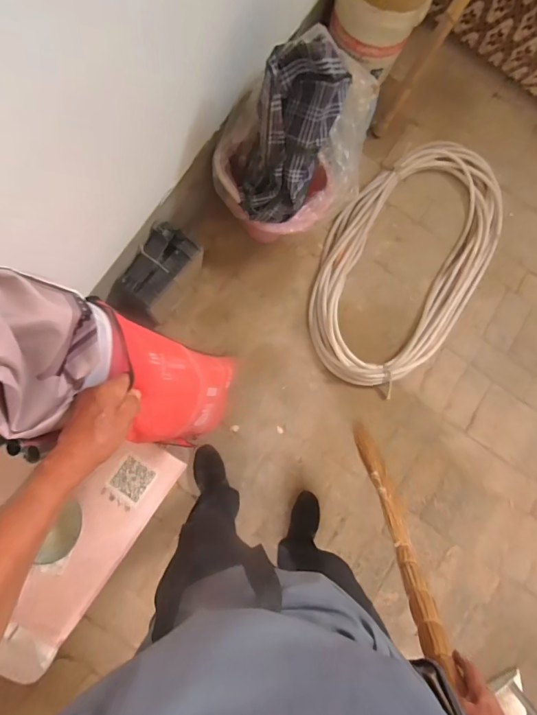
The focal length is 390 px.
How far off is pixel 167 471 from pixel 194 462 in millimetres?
257

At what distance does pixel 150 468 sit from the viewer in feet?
3.45

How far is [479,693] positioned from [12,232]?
1235mm

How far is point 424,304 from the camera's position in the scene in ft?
4.90

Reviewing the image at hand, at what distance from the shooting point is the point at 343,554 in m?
1.35

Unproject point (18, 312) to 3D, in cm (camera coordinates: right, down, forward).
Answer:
(-24.9, -4.5, 38.8)

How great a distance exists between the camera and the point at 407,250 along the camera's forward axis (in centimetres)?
155.0

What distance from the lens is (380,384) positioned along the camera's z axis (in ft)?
4.68

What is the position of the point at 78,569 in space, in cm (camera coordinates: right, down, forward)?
(-48.0, 53.6, 98.5)

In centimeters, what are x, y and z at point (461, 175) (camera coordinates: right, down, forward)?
(75.5, -71.5, 152.7)

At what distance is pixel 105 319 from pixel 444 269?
4.491 feet

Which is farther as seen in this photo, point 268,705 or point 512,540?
point 512,540

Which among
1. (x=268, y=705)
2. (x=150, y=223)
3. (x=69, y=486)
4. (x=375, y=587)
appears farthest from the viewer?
(x=375, y=587)

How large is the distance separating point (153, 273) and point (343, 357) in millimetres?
700

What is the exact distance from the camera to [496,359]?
1522 millimetres

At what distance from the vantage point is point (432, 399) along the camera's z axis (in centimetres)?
148.5

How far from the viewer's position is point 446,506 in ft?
4.72

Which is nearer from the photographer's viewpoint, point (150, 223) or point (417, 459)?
point (150, 223)

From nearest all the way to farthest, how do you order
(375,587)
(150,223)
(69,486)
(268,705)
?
(268,705) < (69,486) < (150,223) < (375,587)

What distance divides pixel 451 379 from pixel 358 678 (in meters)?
1.36

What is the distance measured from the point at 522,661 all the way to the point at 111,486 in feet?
5.17

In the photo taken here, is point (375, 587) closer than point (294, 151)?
No

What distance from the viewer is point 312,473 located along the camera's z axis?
1.38m
